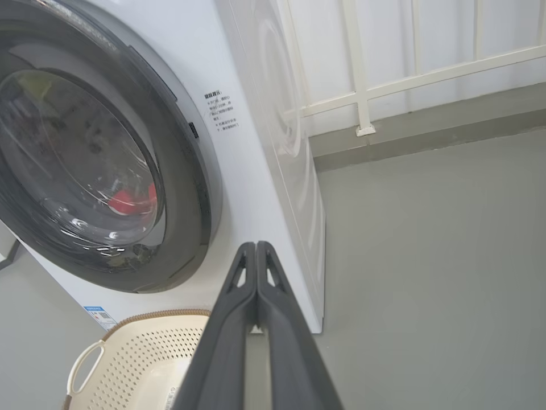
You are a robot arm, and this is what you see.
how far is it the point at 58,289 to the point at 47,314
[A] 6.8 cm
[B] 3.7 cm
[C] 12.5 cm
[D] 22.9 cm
C
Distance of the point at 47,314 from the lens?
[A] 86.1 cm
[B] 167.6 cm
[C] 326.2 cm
A
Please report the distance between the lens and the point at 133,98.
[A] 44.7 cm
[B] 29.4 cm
B
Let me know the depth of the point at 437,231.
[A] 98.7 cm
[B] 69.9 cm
B
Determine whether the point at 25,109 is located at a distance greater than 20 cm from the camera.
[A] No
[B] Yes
B
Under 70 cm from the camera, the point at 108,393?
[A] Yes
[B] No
A
